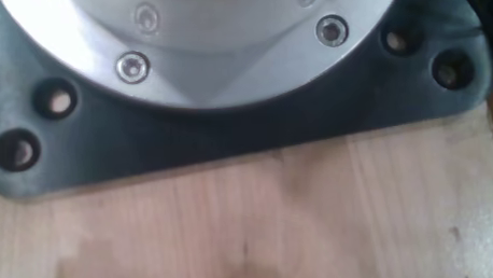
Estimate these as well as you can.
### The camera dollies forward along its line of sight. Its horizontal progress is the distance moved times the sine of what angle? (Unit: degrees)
6 deg

